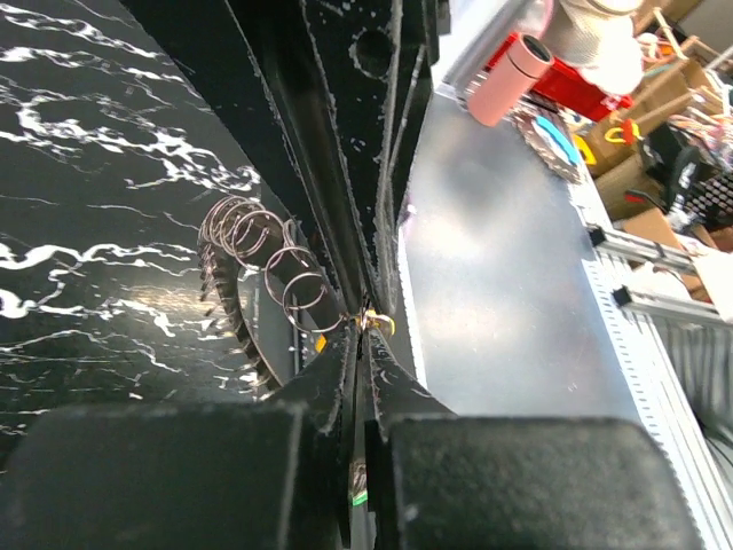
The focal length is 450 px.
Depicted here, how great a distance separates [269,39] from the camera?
3.40 inches

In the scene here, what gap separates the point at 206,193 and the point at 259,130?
37.3 centimetres

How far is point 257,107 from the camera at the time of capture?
0.096 m

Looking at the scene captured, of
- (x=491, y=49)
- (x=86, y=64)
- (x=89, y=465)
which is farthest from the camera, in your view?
(x=491, y=49)

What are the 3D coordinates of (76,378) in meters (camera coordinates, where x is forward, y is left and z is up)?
(0.318, 0.210, -0.072)

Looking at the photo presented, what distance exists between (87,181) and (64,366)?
6.66 inches

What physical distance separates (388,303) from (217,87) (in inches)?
2.96

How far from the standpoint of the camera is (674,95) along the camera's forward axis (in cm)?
292.0

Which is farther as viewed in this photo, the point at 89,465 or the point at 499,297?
the point at 499,297

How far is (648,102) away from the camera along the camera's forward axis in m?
3.024

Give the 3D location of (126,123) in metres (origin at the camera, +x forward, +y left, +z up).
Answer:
(0.439, 0.240, 0.155)

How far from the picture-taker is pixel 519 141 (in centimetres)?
79.3

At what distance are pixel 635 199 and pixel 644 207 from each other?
59 mm

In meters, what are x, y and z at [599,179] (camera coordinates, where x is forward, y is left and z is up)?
(2.575, -1.344, 0.580)

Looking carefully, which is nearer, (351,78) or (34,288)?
(351,78)

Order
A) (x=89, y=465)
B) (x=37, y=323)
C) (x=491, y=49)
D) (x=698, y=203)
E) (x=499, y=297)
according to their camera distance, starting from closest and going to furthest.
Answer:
(x=89, y=465) < (x=37, y=323) < (x=499, y=297) < (x=491, y=49) < (x=698, y=203)

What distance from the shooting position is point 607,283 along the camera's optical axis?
701 millimetres

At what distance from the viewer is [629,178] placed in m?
2.403

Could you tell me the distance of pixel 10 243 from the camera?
0.340m

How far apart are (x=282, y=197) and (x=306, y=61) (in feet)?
0.111

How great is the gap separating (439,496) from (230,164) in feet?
1.604

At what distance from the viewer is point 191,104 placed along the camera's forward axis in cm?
48.9

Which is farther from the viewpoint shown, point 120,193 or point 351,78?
point 120,193
